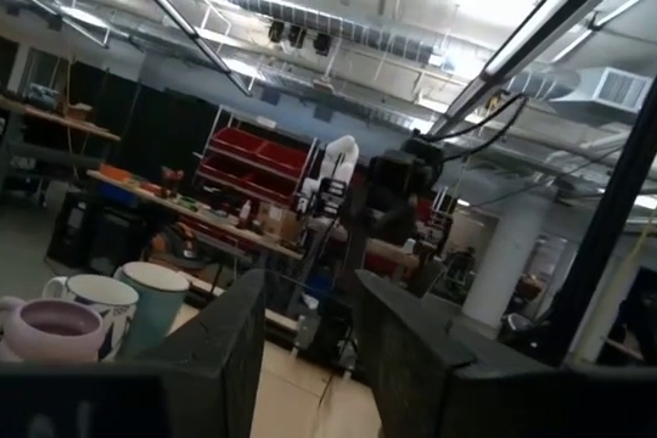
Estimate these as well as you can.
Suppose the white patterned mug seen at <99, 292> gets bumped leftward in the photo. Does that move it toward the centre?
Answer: no
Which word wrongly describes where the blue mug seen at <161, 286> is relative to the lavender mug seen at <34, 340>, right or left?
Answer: left
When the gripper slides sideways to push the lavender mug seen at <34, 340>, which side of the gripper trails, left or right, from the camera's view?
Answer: right
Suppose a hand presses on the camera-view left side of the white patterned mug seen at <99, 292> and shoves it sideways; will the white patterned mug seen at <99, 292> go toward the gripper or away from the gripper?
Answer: toward the gripper
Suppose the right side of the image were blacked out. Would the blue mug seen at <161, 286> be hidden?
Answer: no
